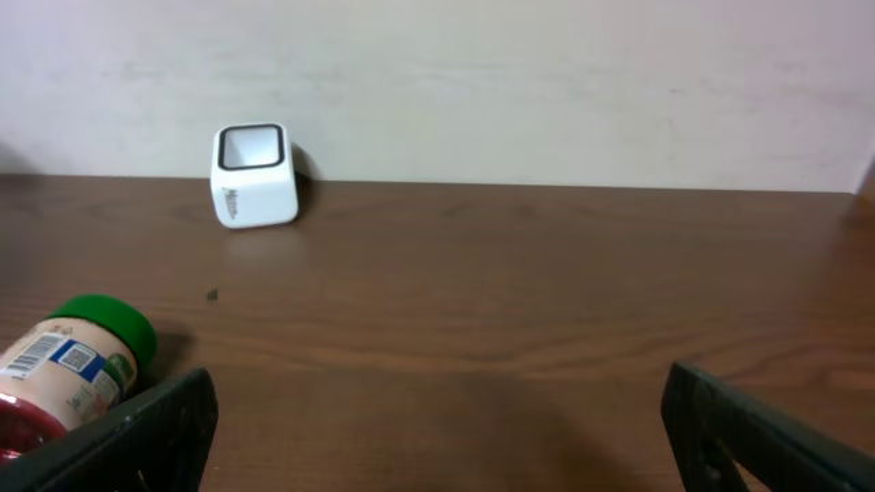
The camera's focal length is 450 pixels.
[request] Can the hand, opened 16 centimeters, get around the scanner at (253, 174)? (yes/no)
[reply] yes
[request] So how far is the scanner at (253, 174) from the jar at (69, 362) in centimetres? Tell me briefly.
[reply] Close to 27.1 centimeters.
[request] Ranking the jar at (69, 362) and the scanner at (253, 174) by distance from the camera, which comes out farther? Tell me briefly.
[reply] Farther: the scanner
